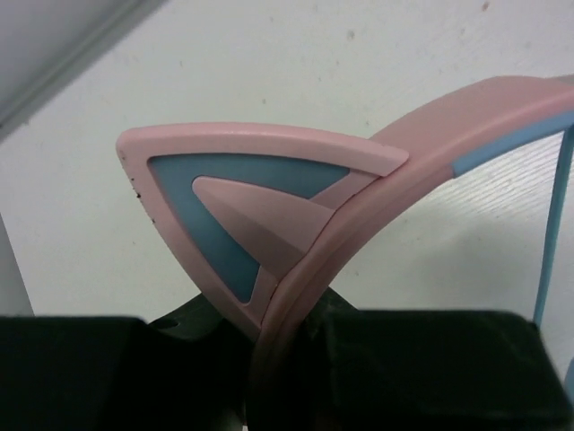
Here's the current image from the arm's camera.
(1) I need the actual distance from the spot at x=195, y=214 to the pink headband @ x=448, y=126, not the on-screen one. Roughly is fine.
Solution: ~0.06 m
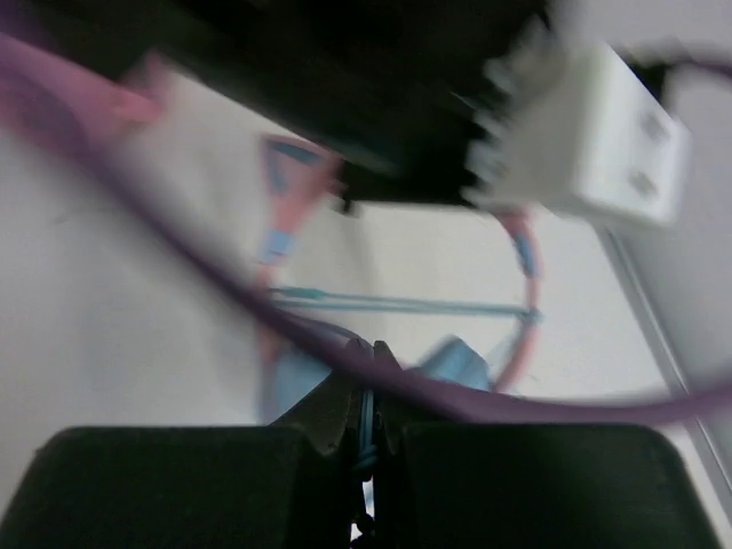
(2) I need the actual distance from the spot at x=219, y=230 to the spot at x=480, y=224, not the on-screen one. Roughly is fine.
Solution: ~0.29 m
